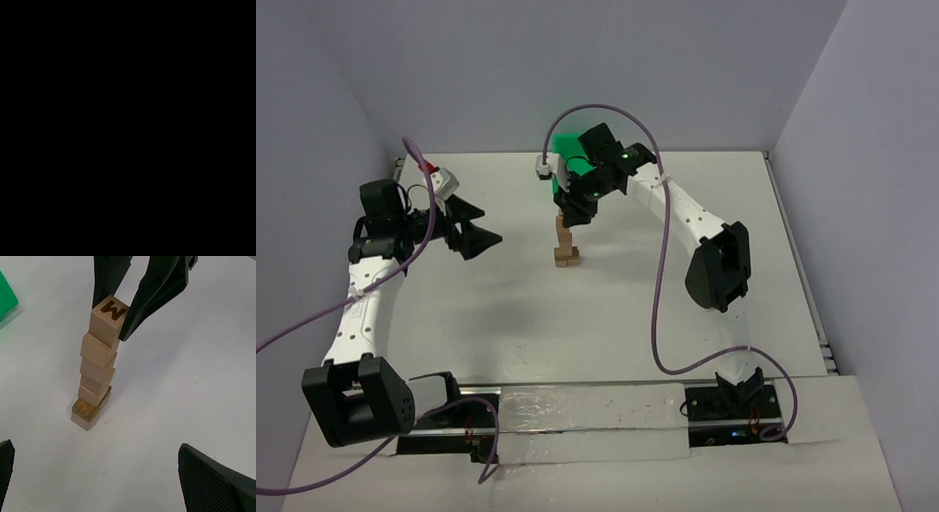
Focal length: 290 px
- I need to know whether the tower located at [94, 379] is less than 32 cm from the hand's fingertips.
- Yes
